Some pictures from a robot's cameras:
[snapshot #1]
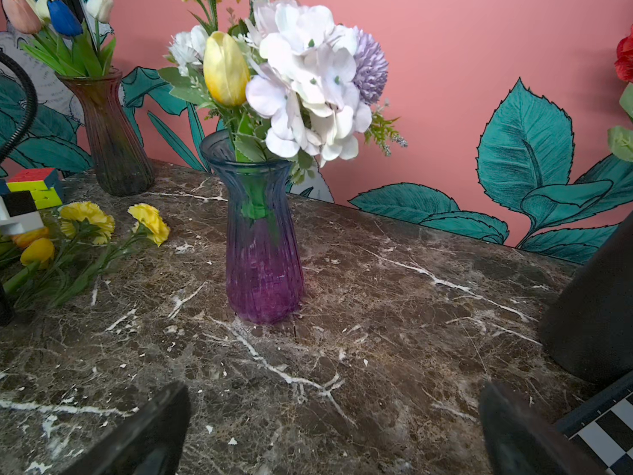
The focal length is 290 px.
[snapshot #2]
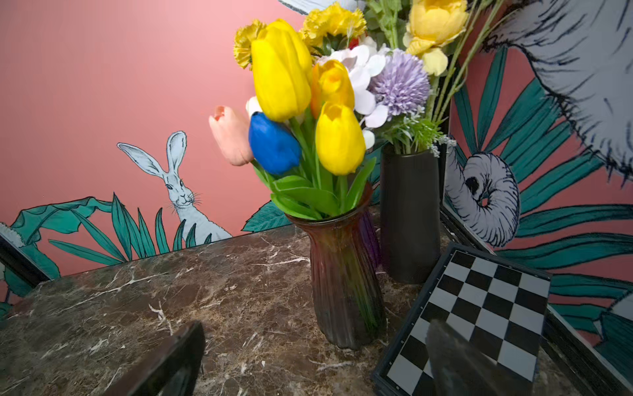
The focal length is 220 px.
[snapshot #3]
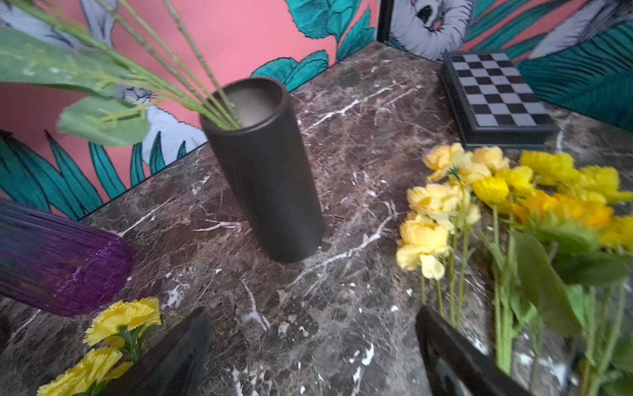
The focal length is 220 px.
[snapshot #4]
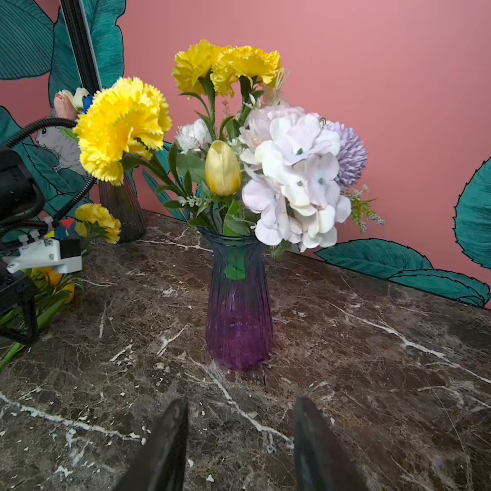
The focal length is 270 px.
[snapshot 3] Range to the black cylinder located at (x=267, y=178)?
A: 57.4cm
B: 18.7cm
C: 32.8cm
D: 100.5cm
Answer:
B: 18.7cm
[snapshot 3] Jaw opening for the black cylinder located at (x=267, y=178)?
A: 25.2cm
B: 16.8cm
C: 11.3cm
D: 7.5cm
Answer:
D: 7.5cm
